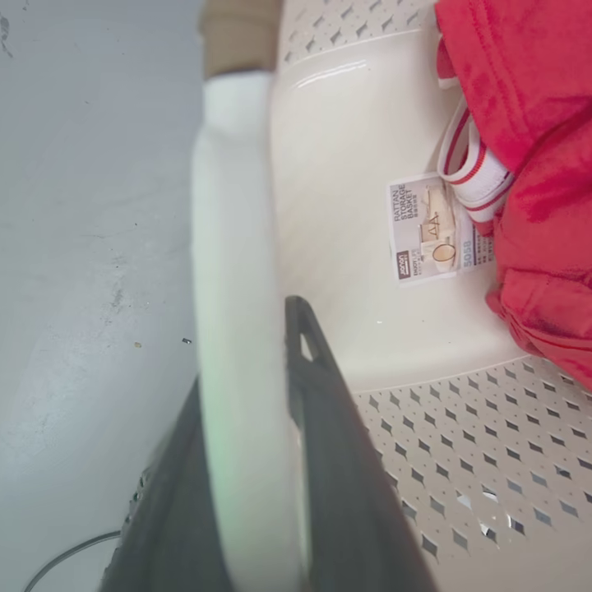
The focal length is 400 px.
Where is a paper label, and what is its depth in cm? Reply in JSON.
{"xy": [441, 247], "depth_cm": 24.0}
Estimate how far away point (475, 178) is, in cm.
20.1
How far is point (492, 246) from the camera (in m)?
0.24
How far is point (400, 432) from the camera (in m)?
0.23
